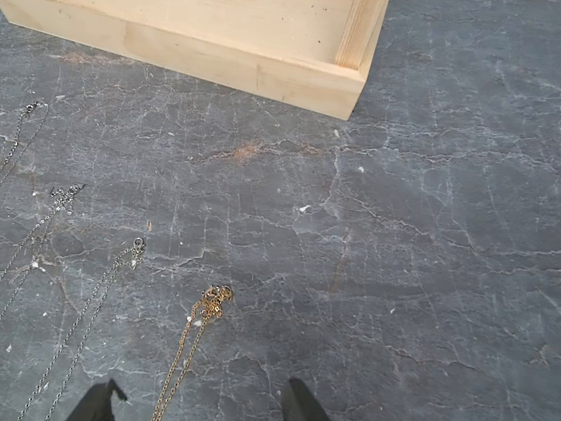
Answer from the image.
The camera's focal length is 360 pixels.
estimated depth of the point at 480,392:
21.4 cm
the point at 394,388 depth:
20.7 cm
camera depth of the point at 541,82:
30.9 cm
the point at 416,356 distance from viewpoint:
21.6 cm
